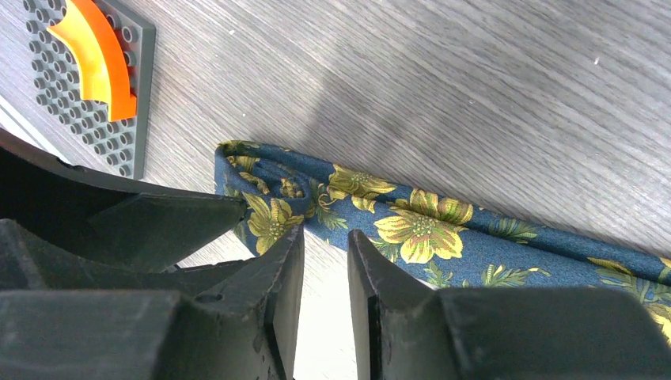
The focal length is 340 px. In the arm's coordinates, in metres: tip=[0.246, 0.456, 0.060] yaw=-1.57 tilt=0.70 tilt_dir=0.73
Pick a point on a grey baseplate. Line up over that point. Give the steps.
Grey baseplate: pixel (115, 138)
Spot straight below the gripper: (355, 210)
Offset right in the picture ≈ -0.212 m
Offset up in the picture ≈ 0.014 m
Picture right, in the arm's axes = (cos(yaw), sin(yaw)) = (cos(-1.57), sin(-1.57)) = (0.001, -1.000)
Picture up, in the arm's axes = (-sin(yaw), cos(yaw)) = (1.000, 0.001)
Move = offset right × picture right + offset up × picture up = -0.212 × (0.001, -1.000) + 0.014 × (1.000, 0.001) = (0.014, 0.212) m
Target = tip + move = (0.246, 0.456) + (0.014, 0.212) = (0.260, 0.668) m
Distance to move = √(0.014² + 0.212²) = 0.212 m
Lined up already (within 0.02 m)? 0.212 ≥ 0.02, so no
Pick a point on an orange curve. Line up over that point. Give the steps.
Orange curve: pixel (85, 32)
Spot straight below the gripper: (355, 210)
Offset right in the picture ≈ -0.178 m
Offset up in the picture ≈ 0.088 m
Picture right, in the arm's axes = (cos(yaw), sin(yaw)) = (cos(-1.57), sin(-1.57)) = (0.001, -1.000)
Picture up, in the arm's axes = (-sin(yaw), cos(yaw)) = (1.000, 0.001)
Move = offset right × picture right + offset up × picture up = -0.178 × (0.001, -1.000) + 0.088 × (1.000, 0.001) = (0.088, 0.178) m
Target = tip + move = (0.246, 0.456) + (0.088, 0.178) = (0.334, 0.634) m
Distance to move = √(0.088² + 0.178²) = 0.199 m
Lined up already (within 0.02 m)? 0.199 ≥ 0.02, so no
